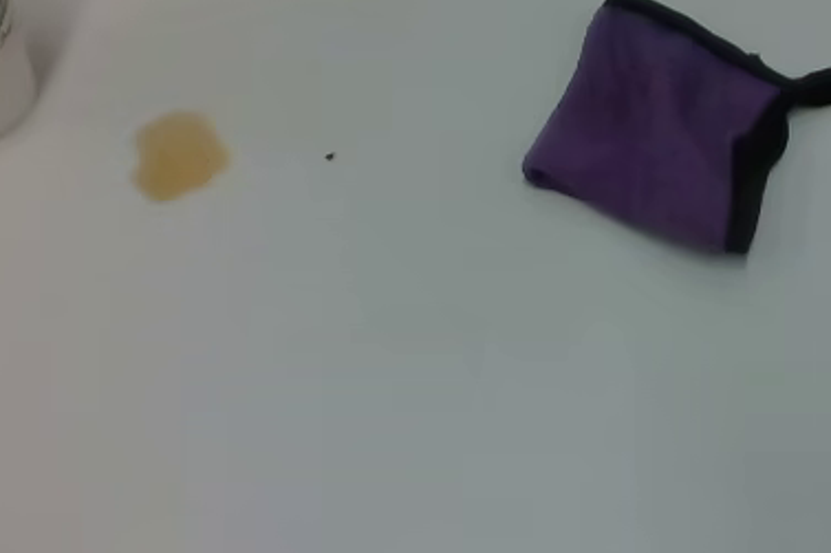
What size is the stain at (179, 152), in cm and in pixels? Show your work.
True span ≈ 3.9 cm
Edges: (135, 174), (216, 134)
Span in the image = √((216 − 135)² + (174 − 134)²) = 90 px
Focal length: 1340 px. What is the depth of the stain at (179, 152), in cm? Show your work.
Depth = focal length × true span / span in the image = 1340 × 3.9 / 90 = 58.1 cm
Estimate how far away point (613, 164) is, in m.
0.587
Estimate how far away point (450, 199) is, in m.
0.585
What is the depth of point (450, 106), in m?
0.611
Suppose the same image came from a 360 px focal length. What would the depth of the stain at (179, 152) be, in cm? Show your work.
Depth = focal length × true span / span in the image = 360 × 3.9 / 90 = 15.6 cm
